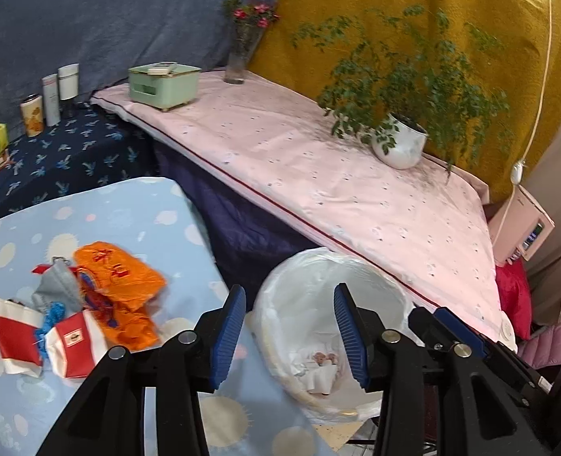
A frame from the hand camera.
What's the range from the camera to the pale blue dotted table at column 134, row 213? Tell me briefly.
I'd say 14.5 inches.
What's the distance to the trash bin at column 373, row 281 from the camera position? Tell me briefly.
Looks like 15.4 inches.
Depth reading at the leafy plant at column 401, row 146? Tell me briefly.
Approximately 23.7 inches.
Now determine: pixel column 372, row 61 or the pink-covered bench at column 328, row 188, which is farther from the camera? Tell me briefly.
It would be pixel column 372, row 61.
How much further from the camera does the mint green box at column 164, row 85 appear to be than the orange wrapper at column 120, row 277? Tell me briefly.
Close to 10.4 inches.
